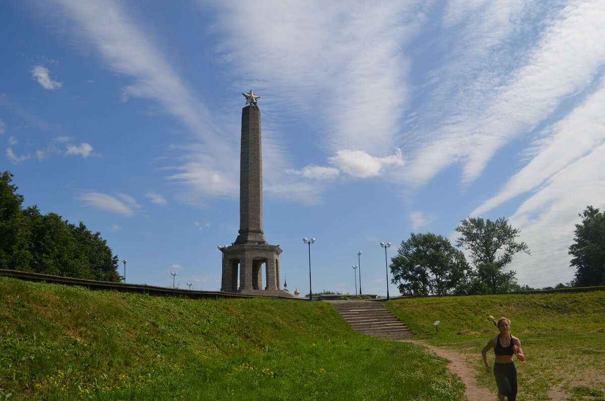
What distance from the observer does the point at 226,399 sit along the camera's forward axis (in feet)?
32.0

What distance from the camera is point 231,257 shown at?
45.3 meters

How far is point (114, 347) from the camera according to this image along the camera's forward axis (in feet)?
39.2

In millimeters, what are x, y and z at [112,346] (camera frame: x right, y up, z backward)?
(-5304, -4060, -11922)

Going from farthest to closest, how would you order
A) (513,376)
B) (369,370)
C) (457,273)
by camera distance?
(457,273), (369,370), (513,376)

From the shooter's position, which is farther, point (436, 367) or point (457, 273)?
point (457, 273)

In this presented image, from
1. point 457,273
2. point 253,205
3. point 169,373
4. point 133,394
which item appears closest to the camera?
point 133,394

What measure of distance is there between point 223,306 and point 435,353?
35.2 feet

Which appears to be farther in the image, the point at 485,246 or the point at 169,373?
the point at 485,246

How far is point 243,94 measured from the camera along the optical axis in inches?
1994

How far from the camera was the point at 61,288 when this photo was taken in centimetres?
1441

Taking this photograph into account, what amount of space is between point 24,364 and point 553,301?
135ft

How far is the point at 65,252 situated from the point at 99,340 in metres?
37.3

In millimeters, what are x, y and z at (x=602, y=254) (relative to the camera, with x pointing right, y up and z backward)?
(38576, -6996, -54969)

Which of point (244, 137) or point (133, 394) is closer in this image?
point (133, 394)

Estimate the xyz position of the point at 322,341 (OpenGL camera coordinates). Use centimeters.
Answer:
(108, -745, -2256)

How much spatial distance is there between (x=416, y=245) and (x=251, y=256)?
117 ft

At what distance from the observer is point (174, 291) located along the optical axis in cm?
2147

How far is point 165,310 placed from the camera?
1764cm

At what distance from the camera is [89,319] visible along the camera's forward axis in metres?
13.0

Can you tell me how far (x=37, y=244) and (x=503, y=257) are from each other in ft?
210

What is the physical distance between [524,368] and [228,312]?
13400 mm

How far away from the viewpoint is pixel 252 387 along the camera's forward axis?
11148mm
